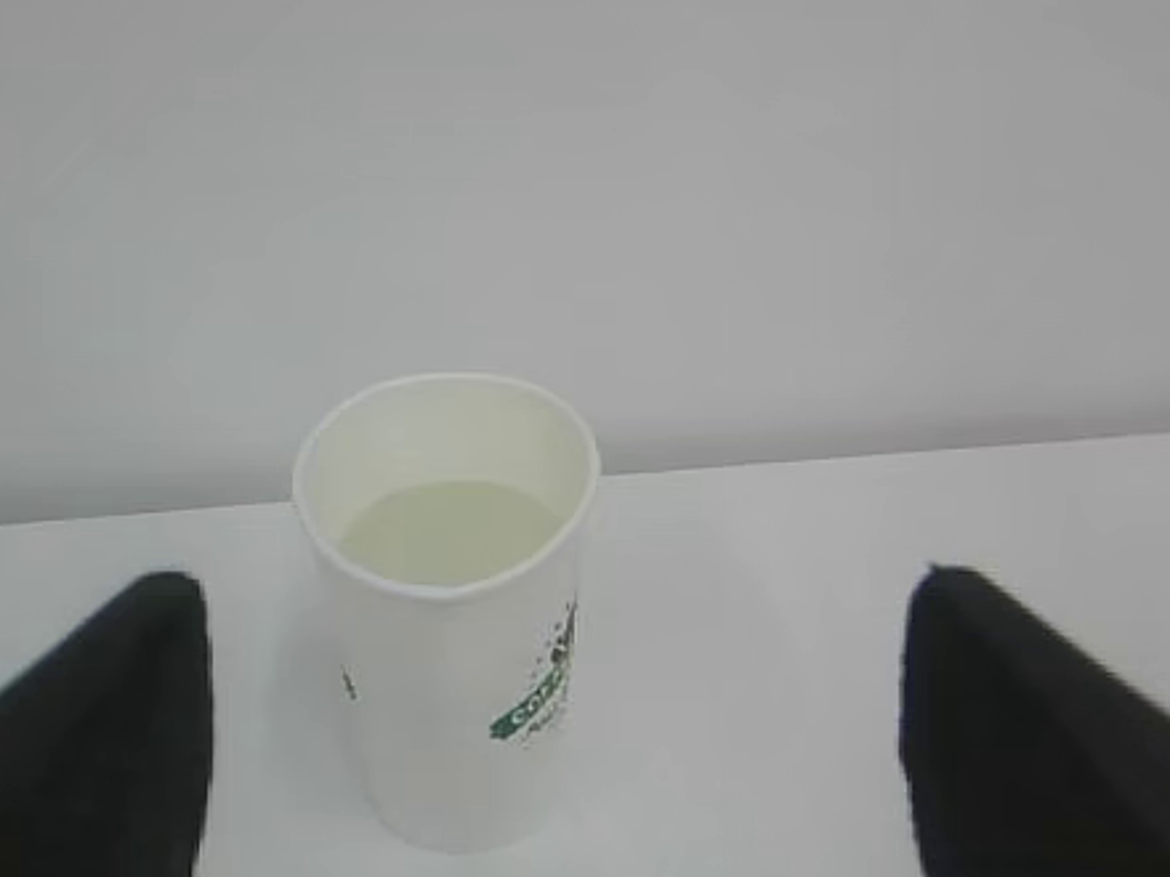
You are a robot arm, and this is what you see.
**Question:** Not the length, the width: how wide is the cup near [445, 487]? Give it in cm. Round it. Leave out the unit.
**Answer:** 6

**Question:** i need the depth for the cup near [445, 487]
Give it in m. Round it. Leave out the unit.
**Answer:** 0.39

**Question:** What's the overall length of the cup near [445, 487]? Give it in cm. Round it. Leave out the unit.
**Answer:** 13

